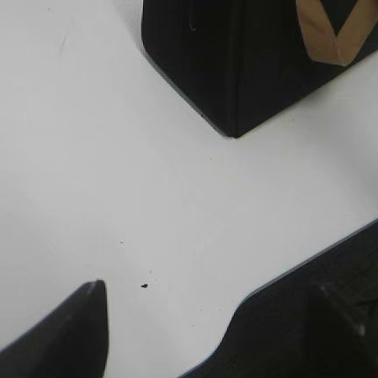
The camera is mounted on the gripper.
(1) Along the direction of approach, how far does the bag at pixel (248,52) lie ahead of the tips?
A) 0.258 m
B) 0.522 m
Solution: A) 0.258 m
